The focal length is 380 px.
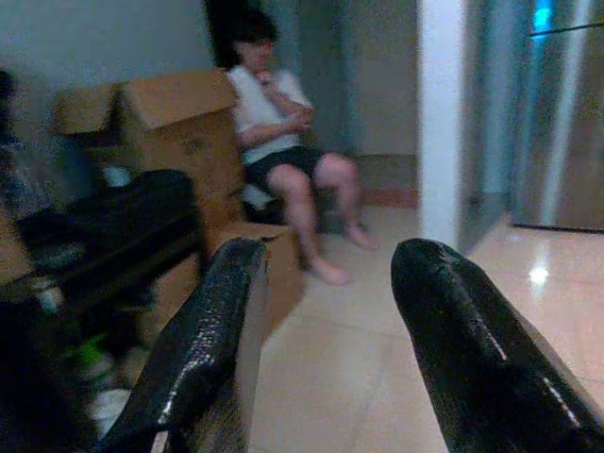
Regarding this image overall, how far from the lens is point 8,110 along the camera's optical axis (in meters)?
0.921

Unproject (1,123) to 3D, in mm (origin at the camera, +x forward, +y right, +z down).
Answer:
(887, -700, -230)

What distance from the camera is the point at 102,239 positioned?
87.5cm

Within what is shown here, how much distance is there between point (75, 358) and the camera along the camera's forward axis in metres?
0.918

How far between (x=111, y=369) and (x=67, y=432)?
15.4cm

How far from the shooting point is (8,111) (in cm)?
91.5

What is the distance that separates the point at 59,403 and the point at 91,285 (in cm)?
27.3

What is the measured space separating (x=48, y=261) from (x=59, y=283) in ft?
0.175

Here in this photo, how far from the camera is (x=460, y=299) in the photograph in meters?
0.070

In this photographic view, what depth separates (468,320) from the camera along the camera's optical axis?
66 mm

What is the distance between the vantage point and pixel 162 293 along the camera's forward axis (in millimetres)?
1022

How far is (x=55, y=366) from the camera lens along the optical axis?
0.832m

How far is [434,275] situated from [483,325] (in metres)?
0.017

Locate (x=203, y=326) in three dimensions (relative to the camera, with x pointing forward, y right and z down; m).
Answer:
(0.062, -0.016, 0.017)

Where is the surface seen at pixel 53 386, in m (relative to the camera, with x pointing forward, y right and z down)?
(0.848, -0.555, 0.366)

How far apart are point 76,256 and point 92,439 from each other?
1.392ft

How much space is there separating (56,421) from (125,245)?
43.3 cm

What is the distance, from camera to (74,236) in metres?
0.884
